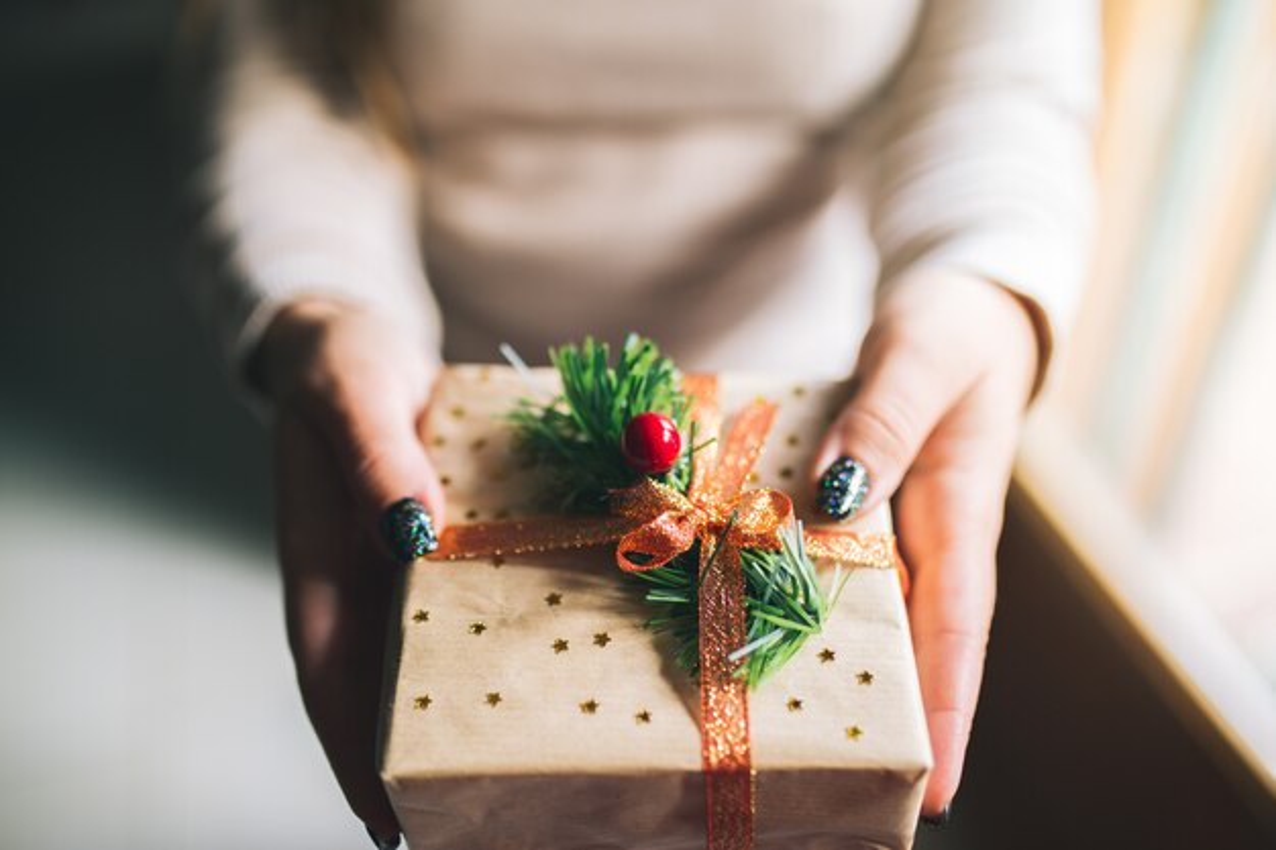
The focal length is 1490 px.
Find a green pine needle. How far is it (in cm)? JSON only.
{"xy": [604, 469], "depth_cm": 40.9}
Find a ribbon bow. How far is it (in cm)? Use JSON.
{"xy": [706, 502], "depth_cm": 39.8}
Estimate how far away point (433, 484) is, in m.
0.413
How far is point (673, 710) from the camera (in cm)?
36.8
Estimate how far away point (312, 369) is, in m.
0.455
